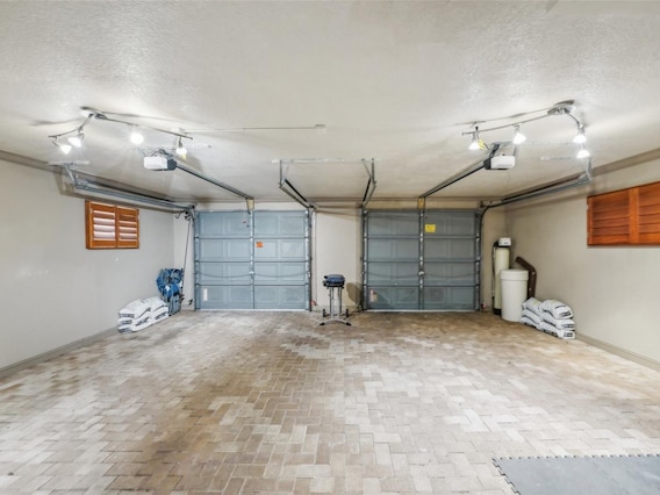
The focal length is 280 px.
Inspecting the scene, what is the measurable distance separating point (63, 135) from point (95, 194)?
224 cm

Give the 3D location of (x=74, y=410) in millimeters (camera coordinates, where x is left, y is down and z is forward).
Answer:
(2494, 1608, 2916)

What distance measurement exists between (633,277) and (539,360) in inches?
68.7

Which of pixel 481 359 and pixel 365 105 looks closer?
pixel 365 105

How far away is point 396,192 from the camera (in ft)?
20.4

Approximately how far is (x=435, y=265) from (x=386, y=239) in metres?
1.38

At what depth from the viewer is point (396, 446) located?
222cm

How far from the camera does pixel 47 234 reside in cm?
433

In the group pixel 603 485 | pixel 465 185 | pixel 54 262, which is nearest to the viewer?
pixel 603 485

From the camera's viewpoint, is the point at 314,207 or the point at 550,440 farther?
the point at 314,207

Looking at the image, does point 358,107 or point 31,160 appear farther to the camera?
point 31,160

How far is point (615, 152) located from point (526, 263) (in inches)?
118

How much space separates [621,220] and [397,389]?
4073 mm

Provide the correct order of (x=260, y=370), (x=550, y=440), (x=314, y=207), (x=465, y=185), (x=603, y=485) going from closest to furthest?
(x=603, y=485), (x=550, y=440), (x=260, y=370), (x=465, y=185), (x=314, y=207)

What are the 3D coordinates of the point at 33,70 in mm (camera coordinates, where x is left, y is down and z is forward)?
(1949, -1170, 1971)

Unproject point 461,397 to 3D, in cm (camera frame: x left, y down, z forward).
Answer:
(-140, 158, 290)

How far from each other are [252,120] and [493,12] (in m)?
2.03

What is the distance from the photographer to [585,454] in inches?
80.8

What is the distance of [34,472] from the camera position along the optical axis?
2.13 metres

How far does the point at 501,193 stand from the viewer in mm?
6299

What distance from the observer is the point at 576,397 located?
2.82 meters

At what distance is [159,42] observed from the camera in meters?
1.66

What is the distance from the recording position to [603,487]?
5.82ft
